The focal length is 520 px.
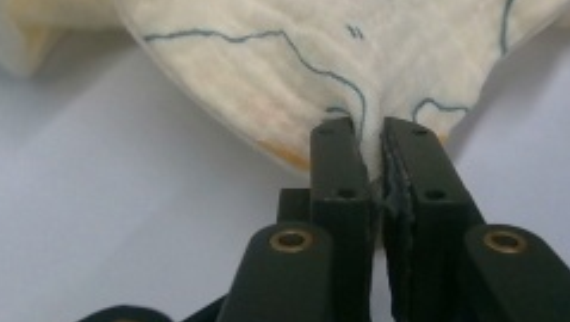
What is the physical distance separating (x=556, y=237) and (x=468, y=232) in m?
0.07

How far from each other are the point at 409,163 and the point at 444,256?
1.9 centimetres

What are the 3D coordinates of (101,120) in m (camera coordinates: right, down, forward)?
(-0.050, -0.011, 0.148)

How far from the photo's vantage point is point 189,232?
13.4cm

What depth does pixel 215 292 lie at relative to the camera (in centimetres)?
12.8

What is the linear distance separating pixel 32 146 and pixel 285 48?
0.07 metres

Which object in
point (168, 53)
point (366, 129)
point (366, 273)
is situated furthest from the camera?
point (168, 53)

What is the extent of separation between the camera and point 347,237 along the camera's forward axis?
83 mm

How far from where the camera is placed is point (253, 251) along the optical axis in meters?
0.07

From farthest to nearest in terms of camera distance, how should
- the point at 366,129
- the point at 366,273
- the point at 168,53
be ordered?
the point at 168,53 → the point at 366,129 → the point at 366,273

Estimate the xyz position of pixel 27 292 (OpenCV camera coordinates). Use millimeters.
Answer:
(-61, 32, 129)

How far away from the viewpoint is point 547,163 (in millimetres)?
138

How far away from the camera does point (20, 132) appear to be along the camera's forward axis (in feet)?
0.48

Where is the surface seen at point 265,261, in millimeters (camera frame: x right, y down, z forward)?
(-2, 14, 72)

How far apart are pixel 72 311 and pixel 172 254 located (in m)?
0.03

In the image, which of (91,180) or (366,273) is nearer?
(366,273)

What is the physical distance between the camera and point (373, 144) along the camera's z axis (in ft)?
0.37

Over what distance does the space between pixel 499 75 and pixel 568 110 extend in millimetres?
23

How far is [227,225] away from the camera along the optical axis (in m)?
0.14

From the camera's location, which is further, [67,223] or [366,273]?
[67,223]

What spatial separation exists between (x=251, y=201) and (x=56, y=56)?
7.3 centimetres

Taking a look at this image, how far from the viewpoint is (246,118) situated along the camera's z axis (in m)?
0.13
